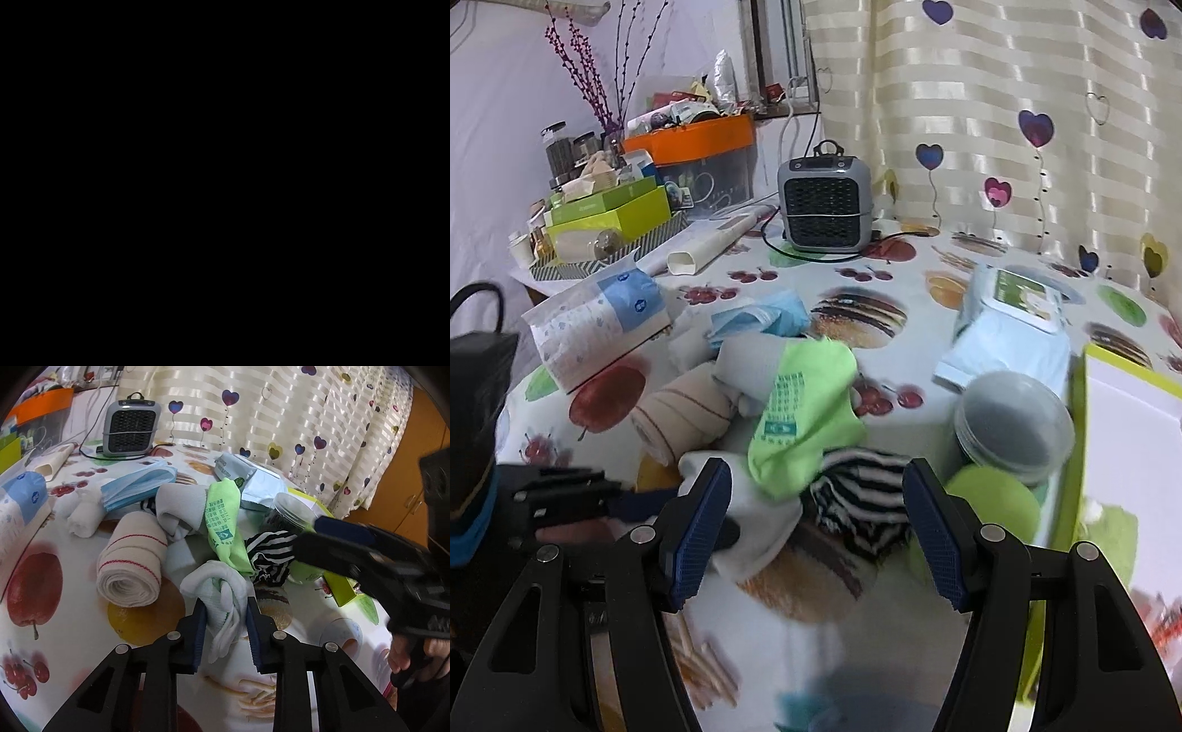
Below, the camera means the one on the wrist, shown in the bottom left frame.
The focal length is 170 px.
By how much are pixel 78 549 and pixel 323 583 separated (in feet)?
1.02

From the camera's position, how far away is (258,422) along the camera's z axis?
18.86 inches

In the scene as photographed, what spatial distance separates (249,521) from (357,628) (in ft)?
0.78

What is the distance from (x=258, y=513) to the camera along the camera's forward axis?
0.28 metres

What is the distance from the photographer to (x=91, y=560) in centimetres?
12.7

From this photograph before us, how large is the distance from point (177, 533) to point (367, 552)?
136 mm

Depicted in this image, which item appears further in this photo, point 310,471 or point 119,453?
point 310,471

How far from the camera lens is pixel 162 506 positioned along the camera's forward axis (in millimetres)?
123

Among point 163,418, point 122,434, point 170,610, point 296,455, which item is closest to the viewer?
point 170,610

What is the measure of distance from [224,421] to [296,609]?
0.62 metres

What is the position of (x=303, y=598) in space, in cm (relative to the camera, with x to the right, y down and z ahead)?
(9.6, 5.0, 19.0)

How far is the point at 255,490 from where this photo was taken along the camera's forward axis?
0.24 meters

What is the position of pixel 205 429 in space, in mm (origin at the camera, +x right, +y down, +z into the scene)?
(-63, -428, 462)

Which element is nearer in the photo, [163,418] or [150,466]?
[150,466]

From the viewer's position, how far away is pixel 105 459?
259 millimetres

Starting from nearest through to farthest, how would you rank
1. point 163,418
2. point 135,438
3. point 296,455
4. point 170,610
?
point 170,610
point 135,438
point 163,418
point 296,455

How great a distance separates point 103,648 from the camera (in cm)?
8.9

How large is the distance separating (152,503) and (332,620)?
10.20 inches

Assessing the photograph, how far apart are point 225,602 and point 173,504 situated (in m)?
0.08

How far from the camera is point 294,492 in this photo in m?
0.37

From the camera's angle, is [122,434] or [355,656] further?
[122,434]

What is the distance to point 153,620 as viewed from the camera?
0.390ft

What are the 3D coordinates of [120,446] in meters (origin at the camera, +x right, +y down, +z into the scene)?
(-0.217, -0.230, 0.258)
